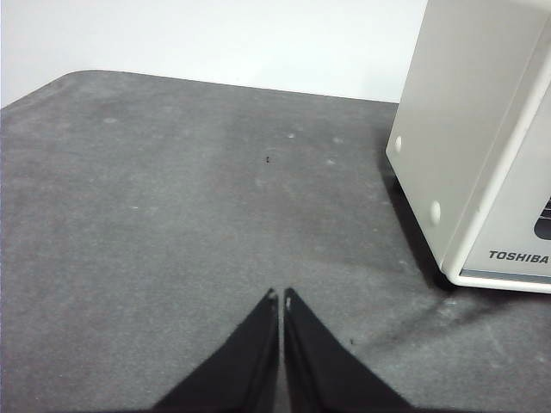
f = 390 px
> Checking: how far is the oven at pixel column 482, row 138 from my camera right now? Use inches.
The depth is 9.3 in.
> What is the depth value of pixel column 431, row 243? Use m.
Approximately 0.298 m.
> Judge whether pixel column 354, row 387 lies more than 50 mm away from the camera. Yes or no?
Yes
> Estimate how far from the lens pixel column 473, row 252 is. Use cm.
Looks like 26.2 cm.
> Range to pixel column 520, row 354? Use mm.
Close to 258 mm.
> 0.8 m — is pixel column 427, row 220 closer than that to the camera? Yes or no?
Yes
